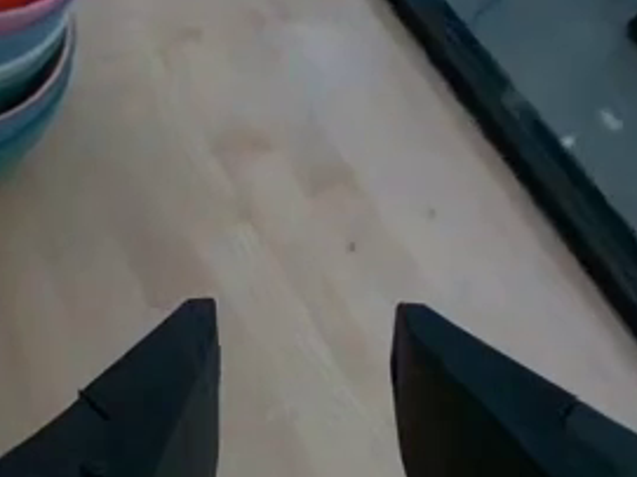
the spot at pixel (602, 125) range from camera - 194.0 cm.
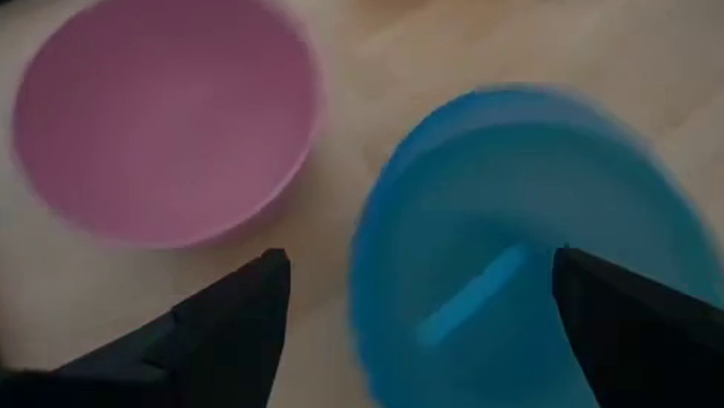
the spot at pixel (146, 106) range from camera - 28.6 cm.
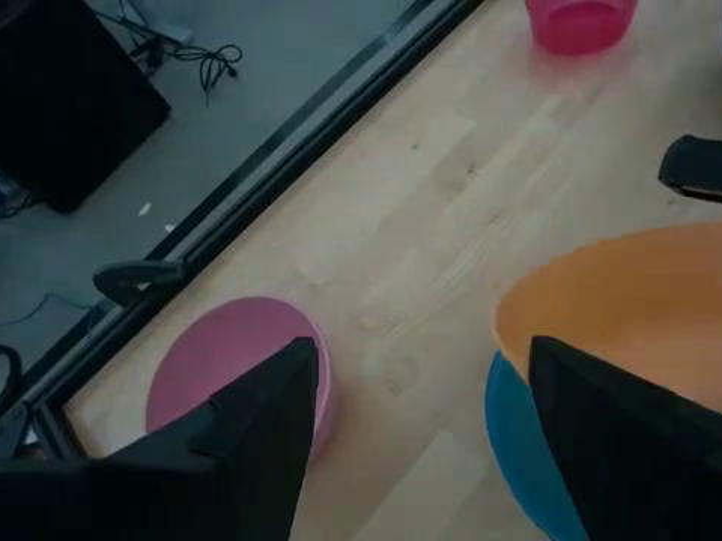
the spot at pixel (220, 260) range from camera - 51.9 cm.
